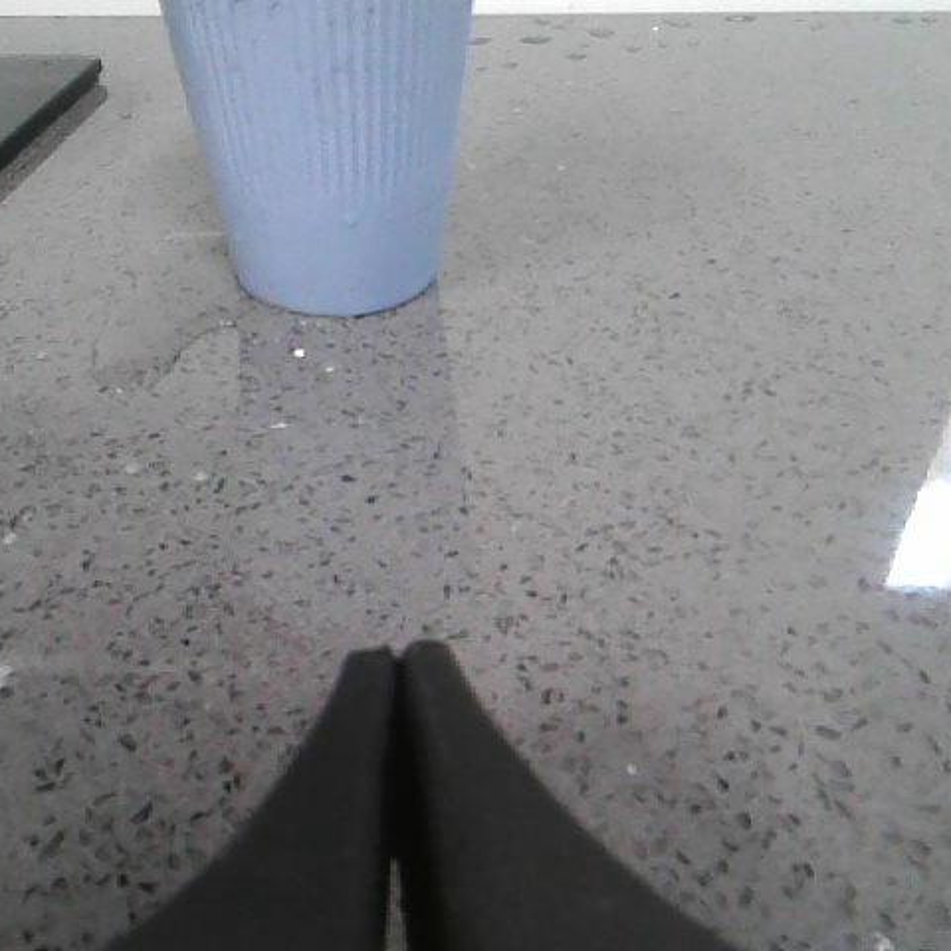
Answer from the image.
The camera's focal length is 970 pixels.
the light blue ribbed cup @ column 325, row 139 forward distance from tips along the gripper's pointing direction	13.2cm.
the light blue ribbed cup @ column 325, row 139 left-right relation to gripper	Left.
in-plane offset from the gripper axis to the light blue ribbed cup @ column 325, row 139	Left by 1.6cm / up by 6.1cm.
